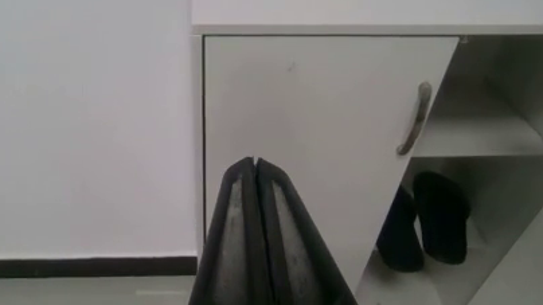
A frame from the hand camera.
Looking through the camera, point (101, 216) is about 102.1 cm away.
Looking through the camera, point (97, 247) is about 108.8 cm away.
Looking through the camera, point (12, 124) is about 83.0 cm away.
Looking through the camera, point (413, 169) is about 102.3 cm away.
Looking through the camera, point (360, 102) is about 53.1 cm away.
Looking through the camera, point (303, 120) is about 53.1 cm away.
